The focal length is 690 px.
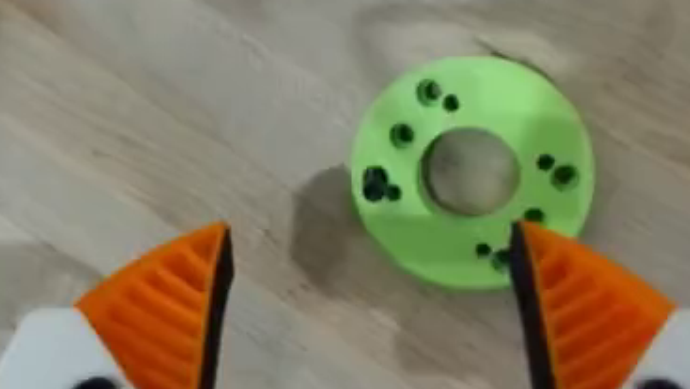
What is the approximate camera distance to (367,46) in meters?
0.274

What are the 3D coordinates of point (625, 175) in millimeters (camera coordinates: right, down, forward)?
(106, -7, 259)

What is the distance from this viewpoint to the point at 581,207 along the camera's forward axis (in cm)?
24.5

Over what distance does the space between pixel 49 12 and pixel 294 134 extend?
0.401 feet

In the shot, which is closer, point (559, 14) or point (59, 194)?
point (559, 14)

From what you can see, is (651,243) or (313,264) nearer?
(651,243)

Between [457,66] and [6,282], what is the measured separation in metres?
0.240

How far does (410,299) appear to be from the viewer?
0.289 meters

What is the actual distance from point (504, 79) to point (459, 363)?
0.122 meters

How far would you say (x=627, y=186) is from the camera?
10.22 inches

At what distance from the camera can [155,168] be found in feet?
1.003

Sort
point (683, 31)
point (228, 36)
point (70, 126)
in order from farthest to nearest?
point (70, 126) > point (228, 36) > point (683, 31)

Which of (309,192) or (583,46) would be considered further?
(309,192)

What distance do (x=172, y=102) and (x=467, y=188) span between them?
0.430 ft

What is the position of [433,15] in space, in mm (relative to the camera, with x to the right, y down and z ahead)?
(34, -69, 265)

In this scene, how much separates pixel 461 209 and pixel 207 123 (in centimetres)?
11.3

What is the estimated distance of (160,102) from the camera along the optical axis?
0.299 meters

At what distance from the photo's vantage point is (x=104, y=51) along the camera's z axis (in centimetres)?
30.2

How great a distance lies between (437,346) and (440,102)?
0.106 m

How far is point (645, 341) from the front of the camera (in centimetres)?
12.0

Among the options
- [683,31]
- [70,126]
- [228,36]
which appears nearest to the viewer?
[683,31]

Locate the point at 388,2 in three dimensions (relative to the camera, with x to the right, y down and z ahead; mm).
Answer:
(17, -74, 268)

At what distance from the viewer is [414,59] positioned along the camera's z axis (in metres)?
0.270
